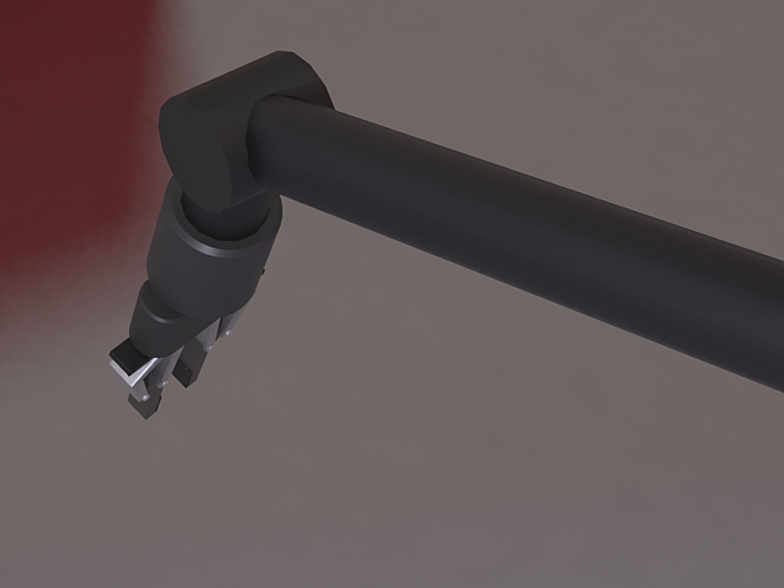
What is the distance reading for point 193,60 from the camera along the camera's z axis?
293.3 cm

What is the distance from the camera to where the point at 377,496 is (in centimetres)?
230.1

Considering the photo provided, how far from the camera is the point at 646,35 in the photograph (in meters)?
3.011

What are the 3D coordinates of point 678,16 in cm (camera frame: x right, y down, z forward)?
(42.3, -41.0, 305.1)

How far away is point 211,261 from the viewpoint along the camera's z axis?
3.485 feet

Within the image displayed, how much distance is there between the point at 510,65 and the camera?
9.657 feet

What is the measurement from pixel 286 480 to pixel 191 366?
1.077 metres

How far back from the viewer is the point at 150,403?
123.3 centimetres

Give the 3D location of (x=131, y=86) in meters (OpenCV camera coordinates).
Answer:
(-0.364, -0.289, 2.879)

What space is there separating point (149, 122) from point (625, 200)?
65.7cm

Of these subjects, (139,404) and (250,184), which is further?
(139,404)

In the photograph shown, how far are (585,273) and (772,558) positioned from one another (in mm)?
1497

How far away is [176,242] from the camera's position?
106.4 centimetres

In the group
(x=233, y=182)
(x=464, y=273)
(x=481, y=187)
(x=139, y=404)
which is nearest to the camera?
(x=481, y=187)

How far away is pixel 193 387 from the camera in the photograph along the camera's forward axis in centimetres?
242.5

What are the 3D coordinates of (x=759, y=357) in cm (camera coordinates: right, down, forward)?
(13.5, 2.3, 75.9)

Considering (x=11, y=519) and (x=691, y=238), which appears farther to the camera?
(x=11, y=519)

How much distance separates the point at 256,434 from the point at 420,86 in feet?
2.373

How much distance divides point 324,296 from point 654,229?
1753 mm

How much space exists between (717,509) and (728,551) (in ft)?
0.207

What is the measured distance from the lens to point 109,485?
230.2cm

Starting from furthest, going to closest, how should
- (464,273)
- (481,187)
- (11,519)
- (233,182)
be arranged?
(464,273) > (11,519) > (233,182) > (481,187)

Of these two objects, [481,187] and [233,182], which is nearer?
[481,187]
